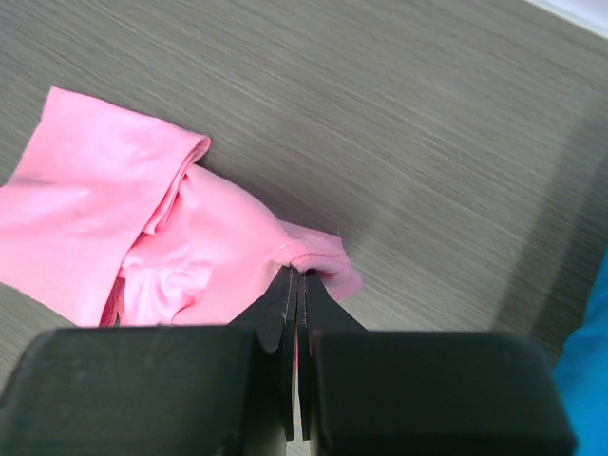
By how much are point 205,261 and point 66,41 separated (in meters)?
0.32

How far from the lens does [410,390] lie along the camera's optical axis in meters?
0.03

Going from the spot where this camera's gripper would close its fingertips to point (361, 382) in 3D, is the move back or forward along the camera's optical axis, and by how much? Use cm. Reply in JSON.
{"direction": "back", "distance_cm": 11.7}

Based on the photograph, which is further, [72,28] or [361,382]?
[72,28]

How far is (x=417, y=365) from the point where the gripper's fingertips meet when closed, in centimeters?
11.7

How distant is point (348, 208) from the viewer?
354 millimetres

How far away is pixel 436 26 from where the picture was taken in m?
0.36

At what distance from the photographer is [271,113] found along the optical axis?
0.37 meters

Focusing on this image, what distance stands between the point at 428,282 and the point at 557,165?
0.16 meters

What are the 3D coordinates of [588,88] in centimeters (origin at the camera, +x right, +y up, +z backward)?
(25.8, 12.6, -33.5)

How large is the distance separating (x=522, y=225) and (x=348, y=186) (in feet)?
0.53

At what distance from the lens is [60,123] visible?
0.39 metres

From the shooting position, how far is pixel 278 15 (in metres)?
0.38

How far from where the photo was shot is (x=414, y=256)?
1.127ft

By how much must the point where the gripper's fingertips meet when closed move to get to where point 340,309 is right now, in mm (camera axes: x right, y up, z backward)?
(12, -3, 54)

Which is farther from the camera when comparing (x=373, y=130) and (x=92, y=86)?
(x=92, y=86)

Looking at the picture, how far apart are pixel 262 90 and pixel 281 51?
0.04 m

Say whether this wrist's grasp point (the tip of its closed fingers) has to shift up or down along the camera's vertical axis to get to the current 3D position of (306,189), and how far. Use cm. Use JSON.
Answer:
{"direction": "up", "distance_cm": 5.5}

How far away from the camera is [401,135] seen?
35.3cm

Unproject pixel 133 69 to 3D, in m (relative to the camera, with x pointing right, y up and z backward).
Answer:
(-0.183, 0.168, -0.392)

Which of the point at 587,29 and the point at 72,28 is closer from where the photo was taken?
the point at 587,29

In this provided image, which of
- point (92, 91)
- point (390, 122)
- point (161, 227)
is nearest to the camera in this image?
point (161, 227)

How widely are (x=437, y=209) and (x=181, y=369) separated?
34.0 cm

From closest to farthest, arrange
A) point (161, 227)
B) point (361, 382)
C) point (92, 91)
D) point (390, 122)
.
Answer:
1. point (361, 382)
2. point (161, 227)
3. point (390, 122)
4. point (92, 91)

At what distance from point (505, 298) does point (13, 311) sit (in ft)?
1.62

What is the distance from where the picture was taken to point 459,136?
0.35 meters

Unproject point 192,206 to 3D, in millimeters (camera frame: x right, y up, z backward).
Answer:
(-99, 18, -324)
